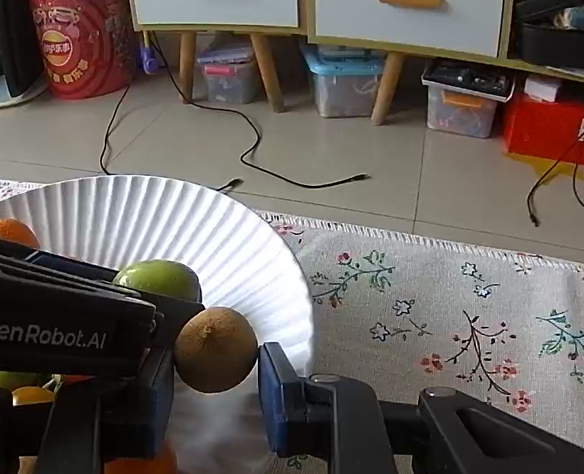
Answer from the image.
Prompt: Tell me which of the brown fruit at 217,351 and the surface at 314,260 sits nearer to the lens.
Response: the brown fruit at 217,351

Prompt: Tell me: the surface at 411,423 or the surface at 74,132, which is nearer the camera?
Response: the surface at 411,423

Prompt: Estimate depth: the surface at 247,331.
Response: 14.3 cm

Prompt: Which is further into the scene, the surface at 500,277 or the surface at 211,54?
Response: the surface at 211,54

